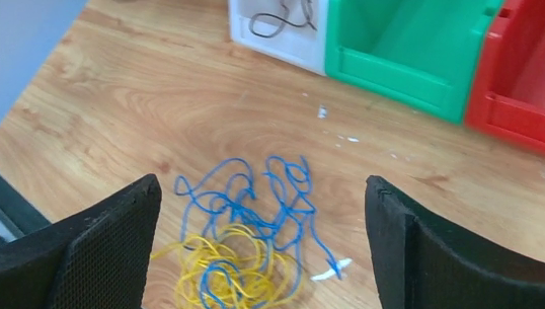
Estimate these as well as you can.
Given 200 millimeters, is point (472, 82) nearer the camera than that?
no
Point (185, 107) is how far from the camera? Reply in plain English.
The depth of point (185, 107) is 471 millimeters.
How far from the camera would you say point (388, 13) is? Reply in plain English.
As far as I can tell, point (388, 13) is 380 millimeters from the camera.
